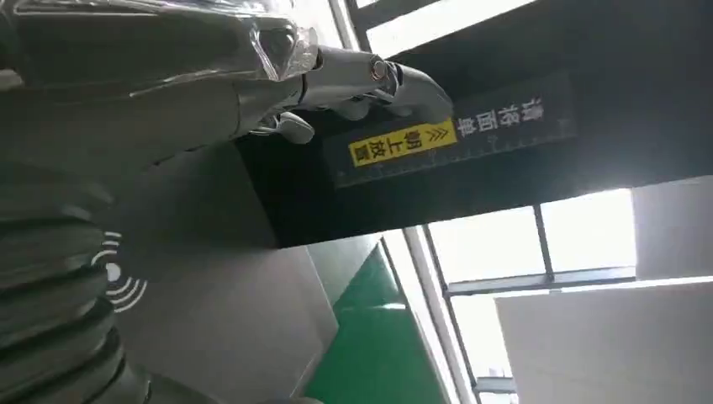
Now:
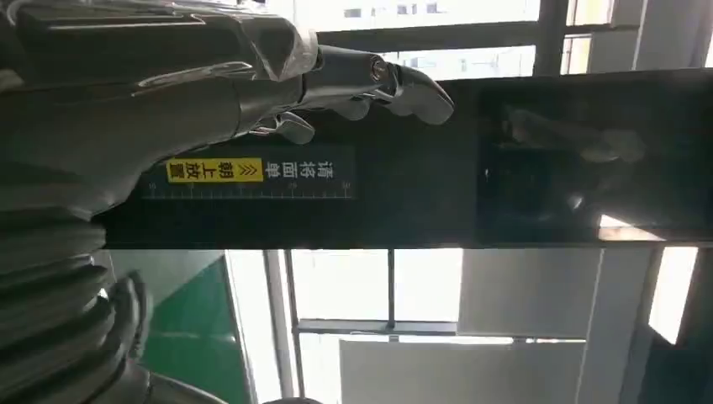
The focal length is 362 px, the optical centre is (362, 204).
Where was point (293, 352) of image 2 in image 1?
[447, 315]
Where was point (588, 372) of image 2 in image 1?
out of view
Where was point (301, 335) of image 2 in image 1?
[452, 298]
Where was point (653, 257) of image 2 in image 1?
out of view
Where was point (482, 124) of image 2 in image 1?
out of view
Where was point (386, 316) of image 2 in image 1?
[542, 270]
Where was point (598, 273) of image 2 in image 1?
out of view
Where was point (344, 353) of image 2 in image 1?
[502, 310]
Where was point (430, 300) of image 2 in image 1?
[593, 245]
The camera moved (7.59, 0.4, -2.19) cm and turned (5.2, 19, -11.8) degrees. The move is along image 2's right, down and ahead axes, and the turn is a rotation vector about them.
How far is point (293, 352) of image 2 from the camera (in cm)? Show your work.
Same point in image 1: (447, 315)
Lens distortion: small
With the camera's turn undone = (447, 315) rotated by (-5.2, -19, 11.8) degrees = (298, 354)
Disparity in x = 298 - 293 = 5 px, too small to triangulate
Estimated depth ≈ 366.3 cm
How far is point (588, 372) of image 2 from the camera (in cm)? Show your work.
Same point in image 1: out of view, so can't triangulate
Estimated depth ≈ 276.5 cm
